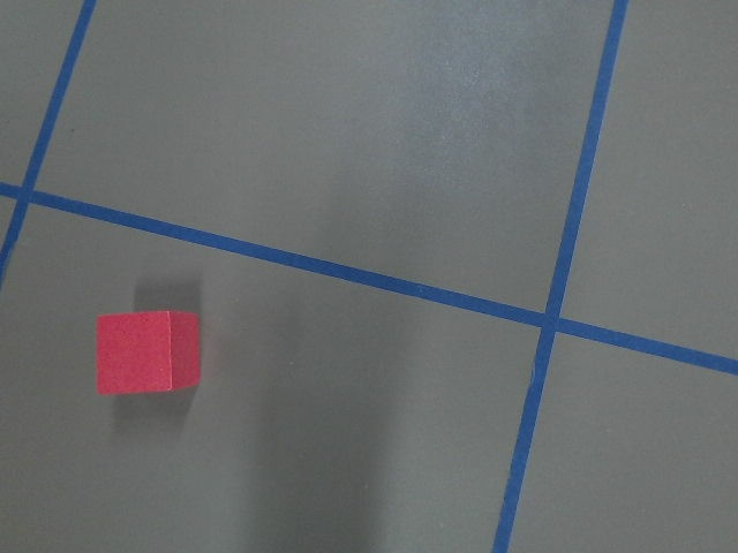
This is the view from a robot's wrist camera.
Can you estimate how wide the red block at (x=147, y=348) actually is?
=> For the red block at (x=147, y=348), the width is 6.5 cm.
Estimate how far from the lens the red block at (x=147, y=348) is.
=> The camera is separated from the red block at (x=147, y=348) by 33.7 cm.
